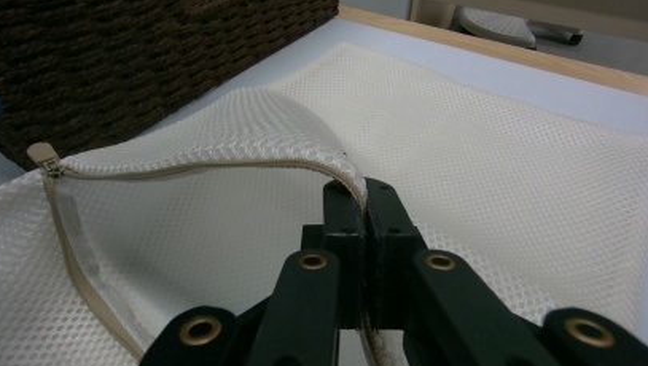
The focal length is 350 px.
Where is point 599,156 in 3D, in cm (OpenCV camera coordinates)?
(19.8, -1.9, 24.6)

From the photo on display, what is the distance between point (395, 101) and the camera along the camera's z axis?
0.300m

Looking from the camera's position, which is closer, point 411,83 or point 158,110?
point 158,110

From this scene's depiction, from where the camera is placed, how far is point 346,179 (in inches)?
3.81

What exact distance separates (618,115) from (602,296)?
0.621ft

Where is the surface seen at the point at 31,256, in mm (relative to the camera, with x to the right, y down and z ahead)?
(-148, 37, 174)

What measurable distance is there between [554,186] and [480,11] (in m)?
1.801

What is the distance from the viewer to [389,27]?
424mm

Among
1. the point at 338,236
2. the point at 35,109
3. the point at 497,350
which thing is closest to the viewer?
the point at 497,350

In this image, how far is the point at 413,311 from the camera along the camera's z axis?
0.243 feet

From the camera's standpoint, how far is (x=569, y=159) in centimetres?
24.5

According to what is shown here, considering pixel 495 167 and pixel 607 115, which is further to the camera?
pixel 607 115

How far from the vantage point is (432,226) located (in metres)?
0.202

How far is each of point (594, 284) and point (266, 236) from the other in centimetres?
17.6

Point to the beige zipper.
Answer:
[45, 158]

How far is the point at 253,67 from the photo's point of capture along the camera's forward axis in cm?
35.1

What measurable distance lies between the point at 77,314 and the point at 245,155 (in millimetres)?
131

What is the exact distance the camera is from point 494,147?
255 millimetres
